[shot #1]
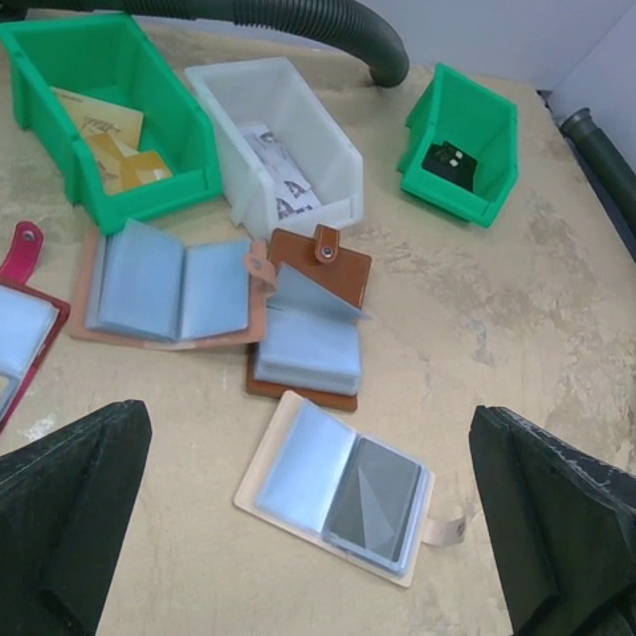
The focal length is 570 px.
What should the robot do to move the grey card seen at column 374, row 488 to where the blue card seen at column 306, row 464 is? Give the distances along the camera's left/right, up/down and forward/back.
Left 2.2 inches, up 0.8 inches, back 0.2 inches

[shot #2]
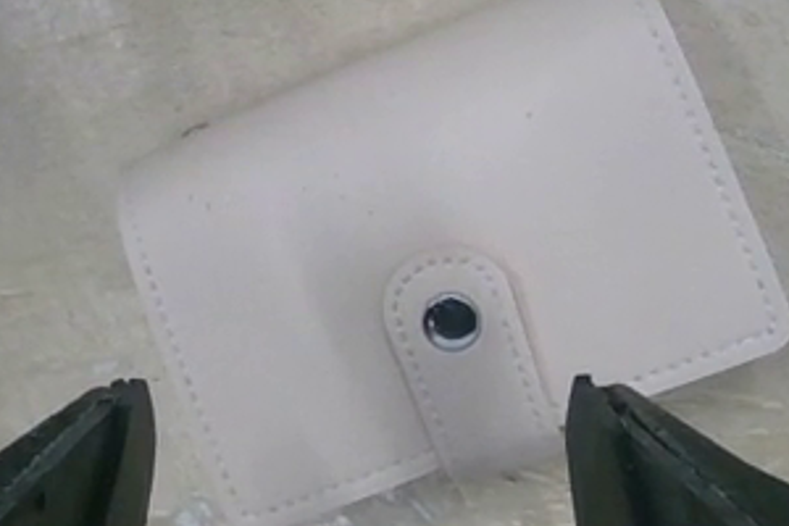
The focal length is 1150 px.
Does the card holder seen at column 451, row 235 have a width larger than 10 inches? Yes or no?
No

